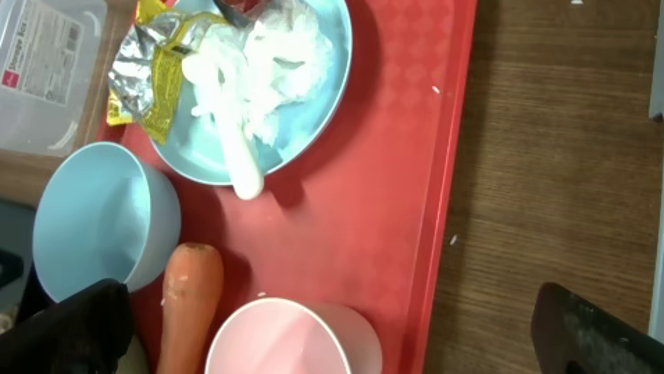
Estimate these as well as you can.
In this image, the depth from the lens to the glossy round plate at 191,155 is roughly 35.3 cm.
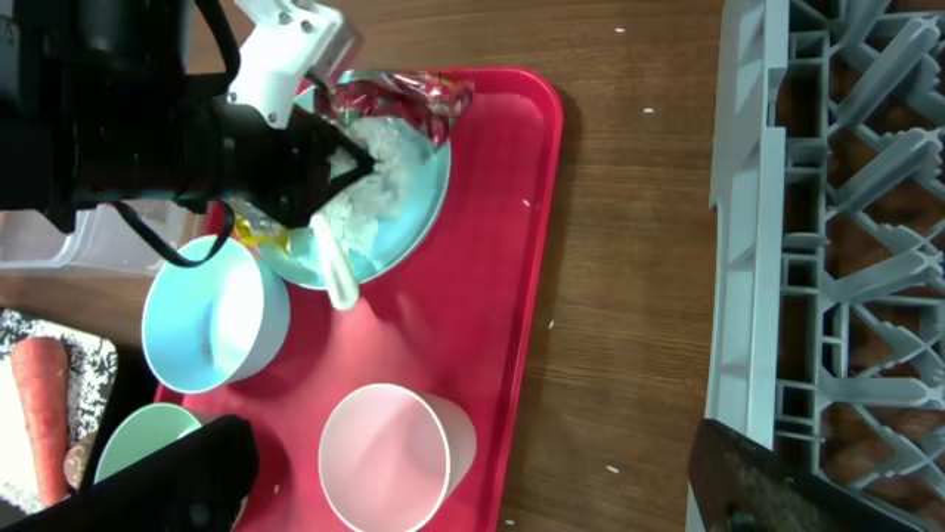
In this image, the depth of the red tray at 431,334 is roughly 34.3 cm.
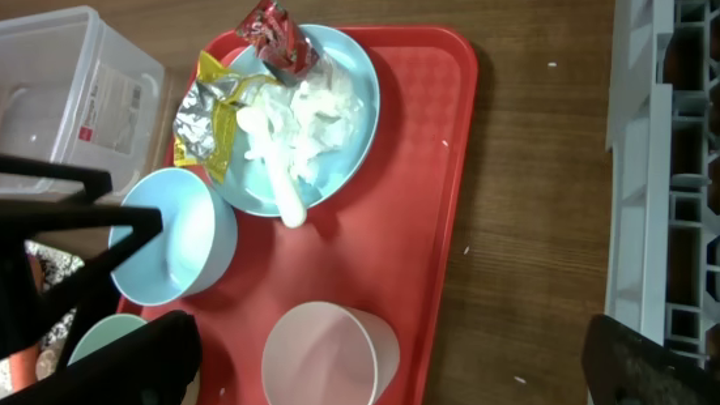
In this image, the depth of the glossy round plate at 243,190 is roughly 39.6 cm.
